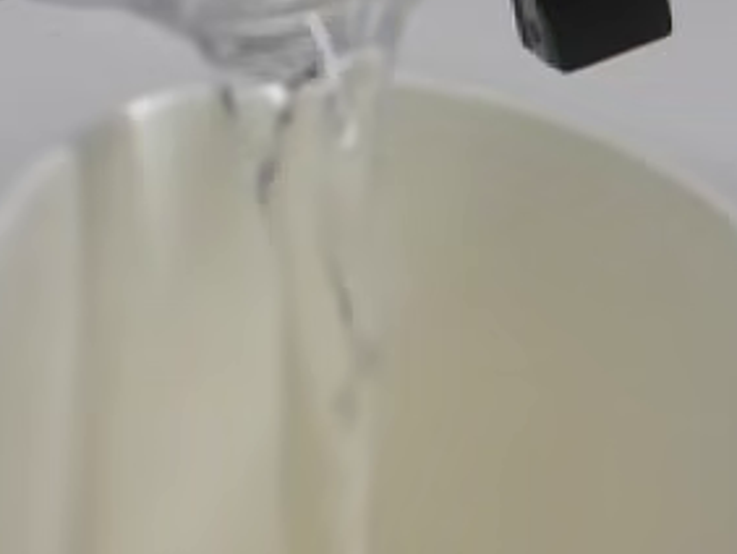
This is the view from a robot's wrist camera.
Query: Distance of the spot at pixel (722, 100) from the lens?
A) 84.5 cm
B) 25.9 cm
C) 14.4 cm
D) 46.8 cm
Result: D)
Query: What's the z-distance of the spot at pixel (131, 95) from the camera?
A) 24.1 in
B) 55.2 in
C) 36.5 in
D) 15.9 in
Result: D)
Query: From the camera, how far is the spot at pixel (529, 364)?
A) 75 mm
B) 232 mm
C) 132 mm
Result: C)
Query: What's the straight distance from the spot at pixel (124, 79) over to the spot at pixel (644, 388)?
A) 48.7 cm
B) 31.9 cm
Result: B)
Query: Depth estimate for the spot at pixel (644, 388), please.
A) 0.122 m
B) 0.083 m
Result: A)
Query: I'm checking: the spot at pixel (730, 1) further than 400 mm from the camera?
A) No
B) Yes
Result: B)
